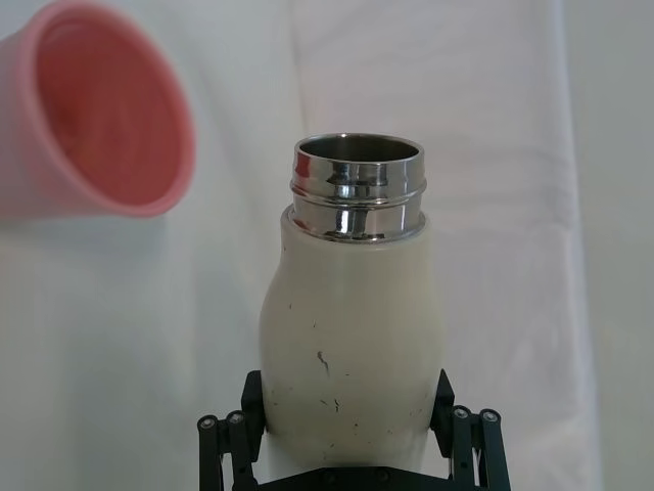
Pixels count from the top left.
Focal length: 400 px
Input: Compare the depth of the spot at (x=543, y=476) and the spot at (x=312, y=288). Which is farther?
Output: The spot at (x=543, y=476)
Input: From the camera, how far is the spot at (x=255, y=444)?
Output: About 14.8 cm
Input: From the camera, how far is the spot at (x=596, y=97)?
Output: About 43.0 cm
